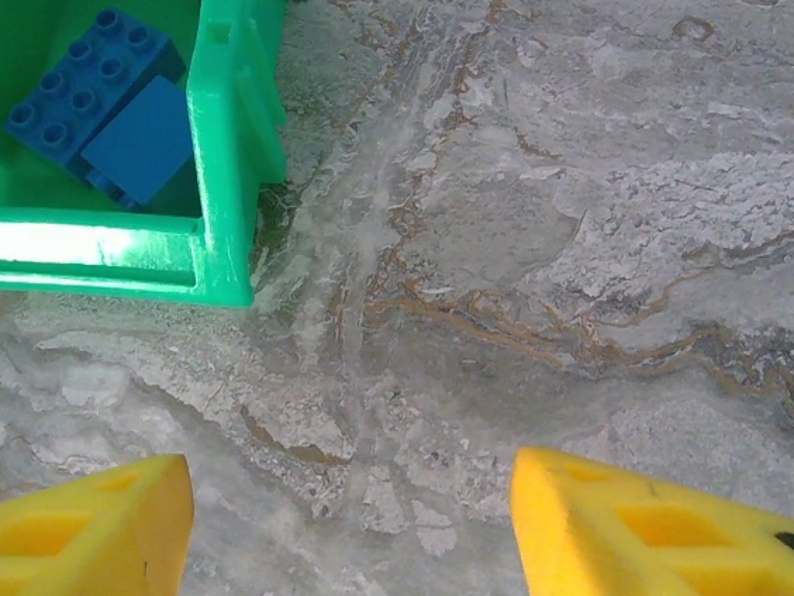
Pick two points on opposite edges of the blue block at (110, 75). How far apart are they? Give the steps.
Physical size ≈ 6.1 cm
Opposite edges: (42, 153), (153, 29)
Size in the image = √((153 − 42)² + (153 − 29)²) = 166 px
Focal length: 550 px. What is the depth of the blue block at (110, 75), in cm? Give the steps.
Distance = focal length × physical size / size in the image = 550 × 6.1 / 166 = 20.2 cm
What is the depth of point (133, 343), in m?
0.20
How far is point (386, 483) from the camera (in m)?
0.17
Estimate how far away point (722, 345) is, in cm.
17.5
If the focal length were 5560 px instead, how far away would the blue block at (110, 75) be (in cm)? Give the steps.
Distance = focal length × physical size / size in the image = 5560 × 6.1 / 166 = 204.3 cm
